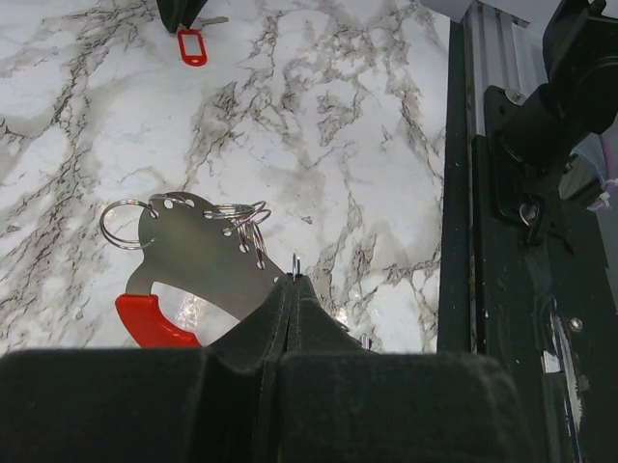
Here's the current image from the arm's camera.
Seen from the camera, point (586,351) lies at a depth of 280 mm.
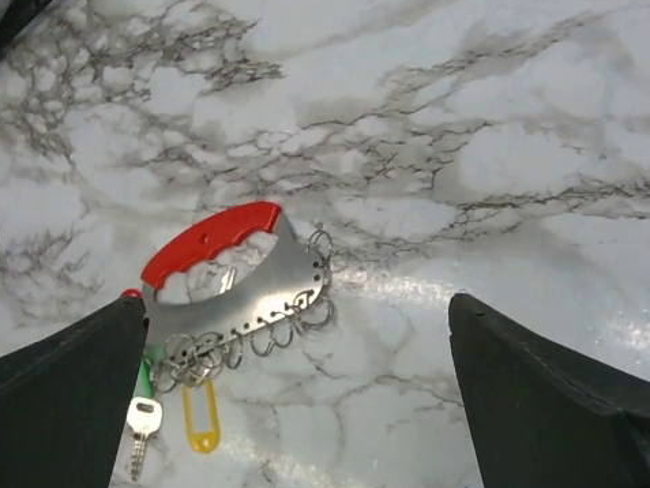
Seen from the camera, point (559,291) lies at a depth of 277 mm.
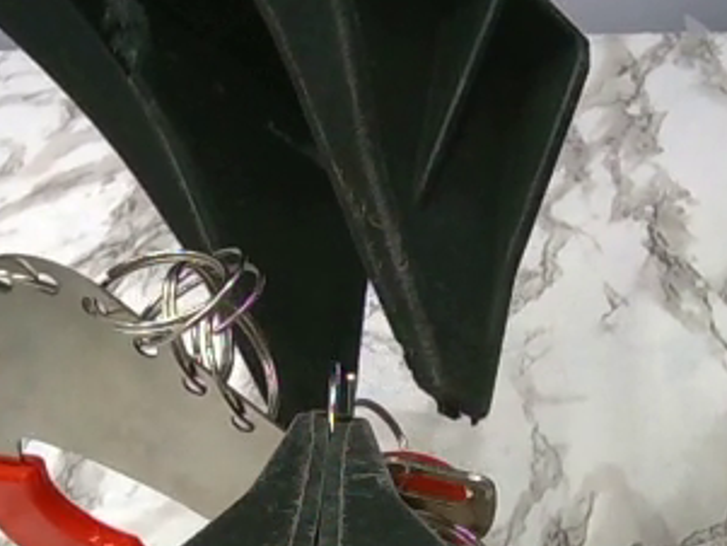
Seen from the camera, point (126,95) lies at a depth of 181 mm.
